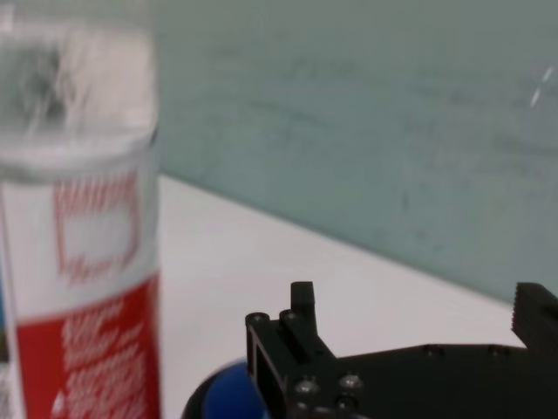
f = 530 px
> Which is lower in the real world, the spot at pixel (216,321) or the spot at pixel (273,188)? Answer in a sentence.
It's the spot at pixel (216,321).
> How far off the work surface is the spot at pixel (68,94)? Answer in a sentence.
Its height is 14.2 centimetres.
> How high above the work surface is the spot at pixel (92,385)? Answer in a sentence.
It's 7.2 centimetres up.
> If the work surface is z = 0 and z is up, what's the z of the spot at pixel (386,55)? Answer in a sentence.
Its height is 15.0 centimetres.
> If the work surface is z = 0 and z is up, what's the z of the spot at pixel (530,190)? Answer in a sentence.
Its height is 7.5 centimetres.
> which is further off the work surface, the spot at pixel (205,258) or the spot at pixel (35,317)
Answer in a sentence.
The spot at pixel (35,317) is higher.
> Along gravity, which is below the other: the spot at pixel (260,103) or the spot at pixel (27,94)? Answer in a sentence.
It's the spot at pixel (260,103).
